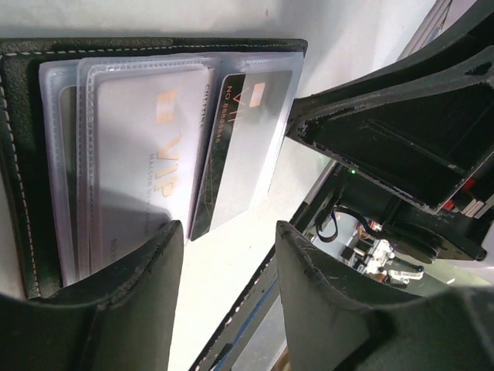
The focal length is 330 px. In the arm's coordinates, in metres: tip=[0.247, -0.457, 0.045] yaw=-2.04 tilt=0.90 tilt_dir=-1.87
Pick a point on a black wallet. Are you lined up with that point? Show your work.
Black wallet: at (11, 154)
Going straight down, the gripper lands at: (194, 205)
Gap right in the image: about -0.058 m
Gap up in the image: about 0.063 m
Image right, in the arm's axes = (cos(yaw), sin(yaw)) = (cos(-2.04), sin(-2.04)) = (-0.452, -0.892)
Image up, in the arm's axes = (-sin(yaw), cos(yaw)) = (0.892, -0.452)
Move = gap right * image right + gap up * image up = -0.058 * (-0.452, -0.892) + 0.063 * (0.892, -0.452) = (0.082, 0.023) m
Goal = tip + move = (0.247, -0.457) + (0.082, 0.023) = (0.329, -0.434) m
Distance to move = sqrt(0.082^2 + 0.023^2) = 0.085 m
Lined up (within 0.02 m)? 0.085 >= 0.02, so no
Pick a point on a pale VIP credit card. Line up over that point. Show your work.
Pale VIP credit card: at (142, 154)
Going straight down, the gripper lands at: (194, 205)
Gap right in the image: about -0.023 m
Gap up in the image: about 0.045 m
Image right, in the arm's axes = (cos(yaw), sin(yaw)) = (cos(-2.04), sin(-2.04)) = (-0.452, -0.892)
Image up, in the arm's axes = (-sin(yaw), cos(yaw)) = (0.892, -0.452)
Move = gap right * image right + gap up * image up = -0.023 * (-0.452, -0.892) + 0.045 * (0.892, -0.452) = (0.051, 0.000) m
Goal = tip + move = (0.247, -0.457) + (0.051, 0.000) = (0.298, -0.457) m
Distance to move = sqrt(0.051^2 + 0.000^2) = 0.051 m
Lined up before the move (within 0.02 m)? 0.051 >= 0.02, so no
